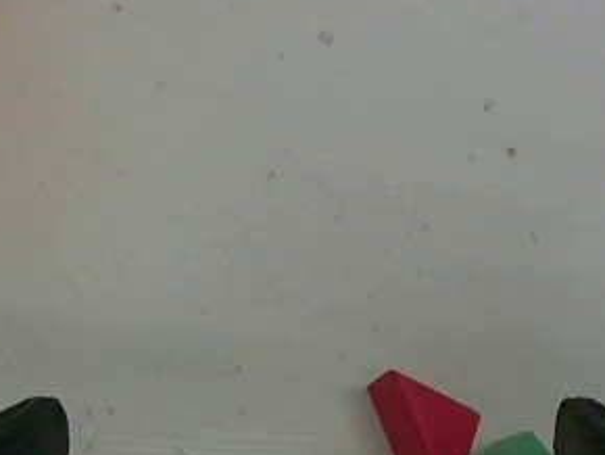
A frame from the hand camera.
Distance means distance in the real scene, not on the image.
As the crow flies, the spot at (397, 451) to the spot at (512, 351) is 81 millimeters.
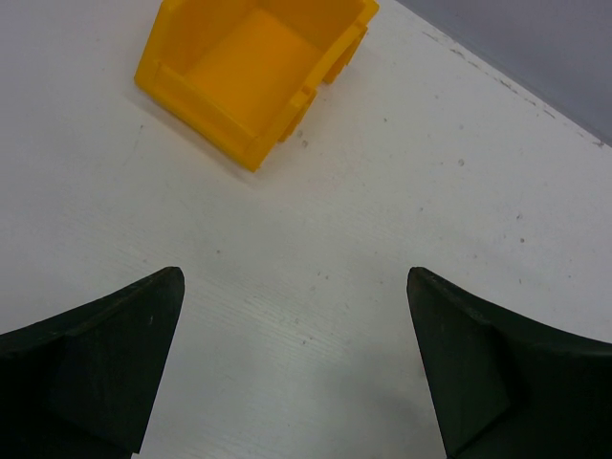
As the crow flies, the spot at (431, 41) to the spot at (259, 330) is 393 millimeters.
